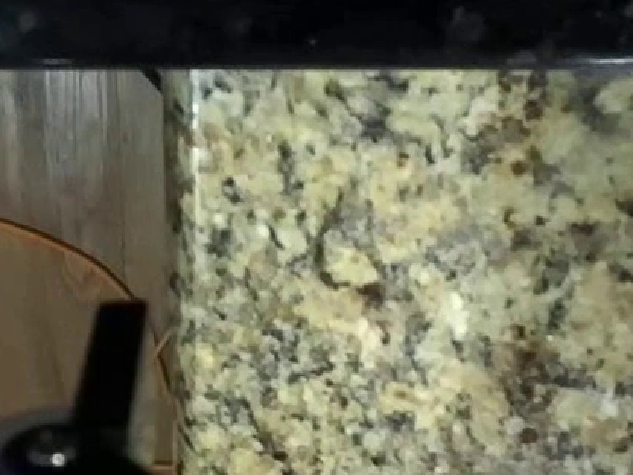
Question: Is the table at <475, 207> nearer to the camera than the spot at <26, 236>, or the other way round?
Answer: Between the spot at <26, 236> and the table at <475, 207>, the lens is nearest to the table at <475, 207>.

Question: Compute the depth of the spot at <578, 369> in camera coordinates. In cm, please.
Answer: From where the picture was taken, the spot at <578, 369> is about 33.1 centimetres away.

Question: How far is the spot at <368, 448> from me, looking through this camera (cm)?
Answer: The camera sees the spot at <368, 448> at a depth of 34.1 centimetres.

